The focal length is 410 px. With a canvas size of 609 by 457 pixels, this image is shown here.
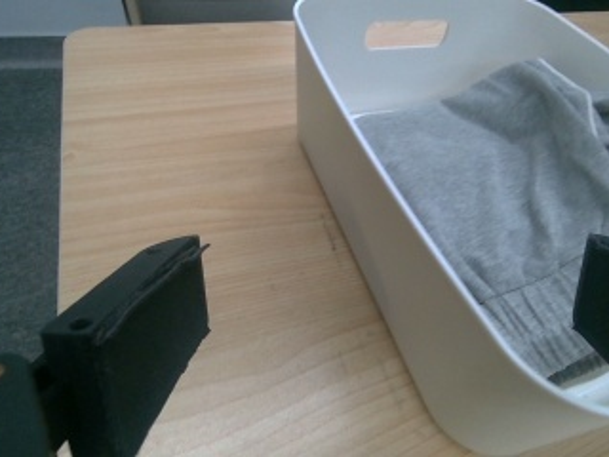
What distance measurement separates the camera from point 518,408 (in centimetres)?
12.8

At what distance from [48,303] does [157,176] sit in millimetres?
744

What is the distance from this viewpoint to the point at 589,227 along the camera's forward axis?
0.687 ft

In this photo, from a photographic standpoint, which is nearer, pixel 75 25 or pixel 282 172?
pixel 282 172

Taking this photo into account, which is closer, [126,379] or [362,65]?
[126,379]

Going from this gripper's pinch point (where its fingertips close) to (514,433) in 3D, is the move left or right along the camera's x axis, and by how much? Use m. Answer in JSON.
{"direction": "right", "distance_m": 0.057}

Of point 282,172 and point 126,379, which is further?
point 282,172

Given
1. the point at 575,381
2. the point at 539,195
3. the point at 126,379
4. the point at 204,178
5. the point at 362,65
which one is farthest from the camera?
the point at 362,65

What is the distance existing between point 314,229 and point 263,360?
3.52 inches

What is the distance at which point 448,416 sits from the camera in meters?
0.17

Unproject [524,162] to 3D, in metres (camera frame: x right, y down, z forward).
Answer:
(0.143, -0.043, 0.255)

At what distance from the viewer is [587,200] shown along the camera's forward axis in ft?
0.71

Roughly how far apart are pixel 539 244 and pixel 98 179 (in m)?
0.27

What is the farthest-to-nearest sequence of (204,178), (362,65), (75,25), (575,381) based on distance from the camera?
(75,25) → (362,65) → (204,178) → (575,381)

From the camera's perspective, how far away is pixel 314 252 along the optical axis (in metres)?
0.25

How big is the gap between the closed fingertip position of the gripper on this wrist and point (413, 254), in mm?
47

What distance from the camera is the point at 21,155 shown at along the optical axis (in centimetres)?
112.1

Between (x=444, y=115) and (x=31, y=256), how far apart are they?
3.106 feet

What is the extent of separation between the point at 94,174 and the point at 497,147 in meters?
0.27

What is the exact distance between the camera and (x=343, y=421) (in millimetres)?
193

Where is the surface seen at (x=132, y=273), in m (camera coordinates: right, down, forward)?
(-0.031, 0.008, 0.078)

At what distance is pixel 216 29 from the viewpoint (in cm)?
40.9

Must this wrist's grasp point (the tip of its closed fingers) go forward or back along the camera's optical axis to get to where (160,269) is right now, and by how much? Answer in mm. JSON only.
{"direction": "back", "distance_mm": 33}

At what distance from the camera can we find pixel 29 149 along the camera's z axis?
3.723 feet

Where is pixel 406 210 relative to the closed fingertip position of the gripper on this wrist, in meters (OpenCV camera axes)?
(0.017, -0.014, 0.038)

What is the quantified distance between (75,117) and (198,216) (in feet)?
0.43

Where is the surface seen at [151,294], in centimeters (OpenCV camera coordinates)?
(-2.6, 1.1, 7.3)
